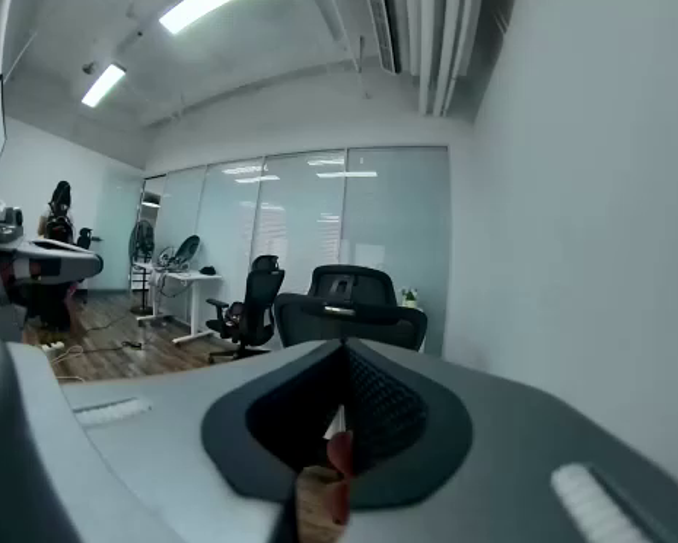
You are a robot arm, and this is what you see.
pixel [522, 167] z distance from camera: 116.3 cm.
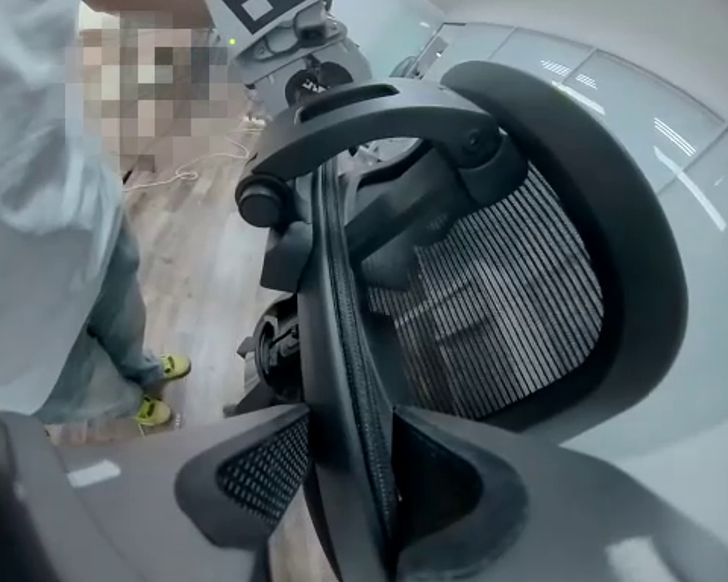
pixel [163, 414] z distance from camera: 76.1 cm.
